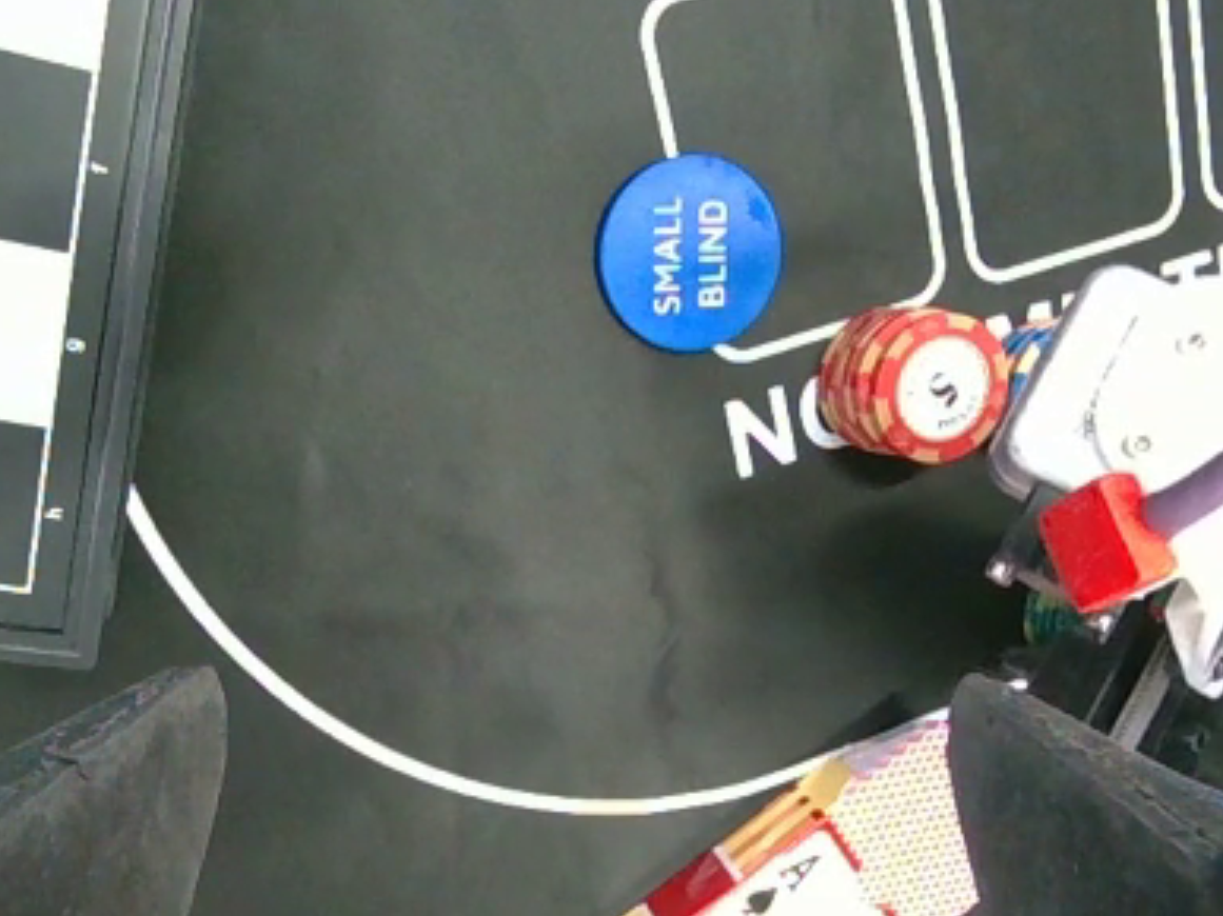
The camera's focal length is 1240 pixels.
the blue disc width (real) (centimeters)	5.0
